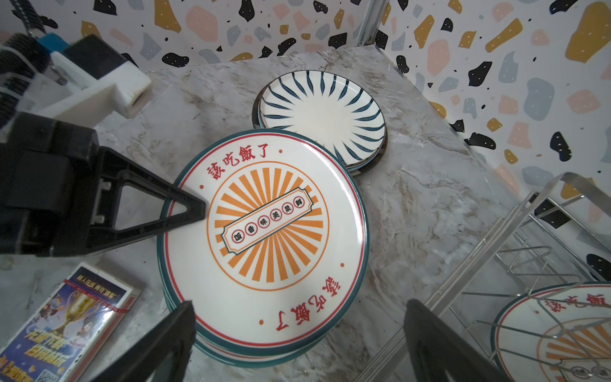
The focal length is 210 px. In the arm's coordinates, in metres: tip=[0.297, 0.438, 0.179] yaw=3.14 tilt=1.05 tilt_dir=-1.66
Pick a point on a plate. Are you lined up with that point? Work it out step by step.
Plate: at (272, 295)
Where the gripper would land if lowered vertically: (281, 324)
Error right in the image ≈ -0.008 m
Error up in the image ≈ 0.020 m
Image right, in the arm's axes = (cos(yaw), sin(yaw)) = (cos(3.14), sin(3.14)) = (-1.000, 0.002)
Image up, in the arm's axes = (-sin(yaw), cos(yaw)) = (-0.002, -1.000)
Move = error right · image right + error up · image up = -0.008 · (-1.000, 0.002) + 0.020 · (-0.002, -1.000) = (0.008, -0.020) m
Goal = tip + move = (0.297, 0.438) + (0.008, -0.020) = (0.305, 0.418) m
Distance to move = √(0.008² + (-0.020)²) = 0.022 m
Lined up (within 0.02 m)? 0.022 ≥ 0.02, so no
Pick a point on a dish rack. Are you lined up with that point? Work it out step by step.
Dish rack: at (518, 260)
Where the gripper would land if lowered vertically: (281, 324)
Error right in the image ≈ 0.348 m
Error up in the image ≈ 0.076 m
Image right, in the arm's axes = (cos(yaw), sin(yaw)) = (cos(3.14), sin(3.14)) = (-1.000, 0.002)
Image up, in the arm's axes = (-sin(yaw), cos(yaw)) = (-0.002, -1.000)
Move = error right · image right + error up · image up = 0.348 · (-1.000, 0.002) + 0.076 · (-0.002, -1.000) = (-0.348, -0.075) m
Goal = tip + move = (0.297, 0.438) + (-0.348, -0.075) = (-0.051, 0.363) m
Distance to move = √((-0.348)² + (-0.075)²) = 0.356 m
Lined up (within 0.02 m)? 0.356 ≥ 0.02, so no
